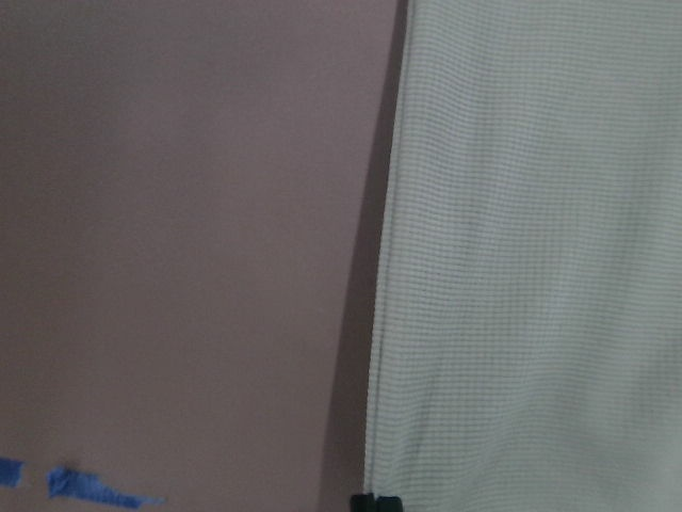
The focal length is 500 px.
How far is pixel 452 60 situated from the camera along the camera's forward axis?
0.588 feet

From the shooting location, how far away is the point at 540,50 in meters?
0.18

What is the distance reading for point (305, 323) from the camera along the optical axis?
0.18m

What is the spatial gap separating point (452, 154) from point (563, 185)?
43 mm

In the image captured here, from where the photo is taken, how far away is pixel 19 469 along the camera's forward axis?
7.22 inches

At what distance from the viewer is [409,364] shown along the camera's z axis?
165 mm

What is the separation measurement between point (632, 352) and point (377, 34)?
14.8 centimetres

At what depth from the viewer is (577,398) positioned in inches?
7.12

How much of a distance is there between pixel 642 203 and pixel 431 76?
9.0cm

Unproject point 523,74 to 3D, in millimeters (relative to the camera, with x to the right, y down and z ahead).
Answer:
(67, -68, 182)

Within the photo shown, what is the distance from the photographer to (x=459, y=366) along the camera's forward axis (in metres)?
0.17

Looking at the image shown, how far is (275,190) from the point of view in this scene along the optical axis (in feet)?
0.60

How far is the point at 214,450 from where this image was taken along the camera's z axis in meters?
0.18

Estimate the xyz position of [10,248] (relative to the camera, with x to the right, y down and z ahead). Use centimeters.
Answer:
(-12.4, -0.4, 18.4)

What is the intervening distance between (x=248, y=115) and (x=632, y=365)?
16.7 cm

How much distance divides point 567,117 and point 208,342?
6.17 inches

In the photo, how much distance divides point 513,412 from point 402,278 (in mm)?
65

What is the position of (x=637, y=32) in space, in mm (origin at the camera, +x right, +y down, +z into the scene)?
(107, -82, 177)
